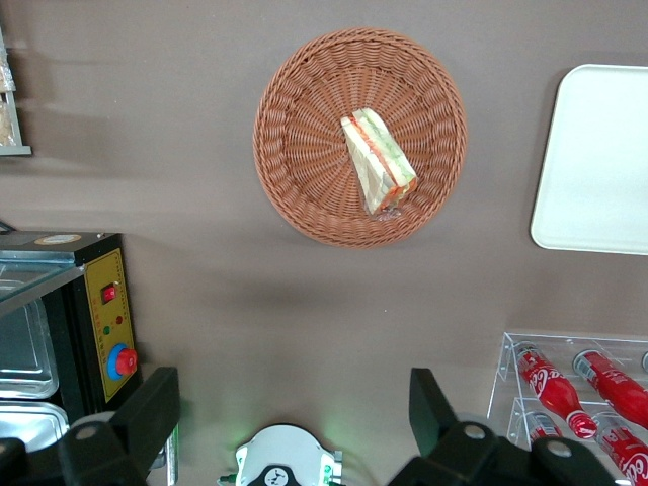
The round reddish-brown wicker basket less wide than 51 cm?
yes
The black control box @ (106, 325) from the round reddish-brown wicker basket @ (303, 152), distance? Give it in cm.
40 cm
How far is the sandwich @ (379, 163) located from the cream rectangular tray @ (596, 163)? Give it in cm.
35 cm
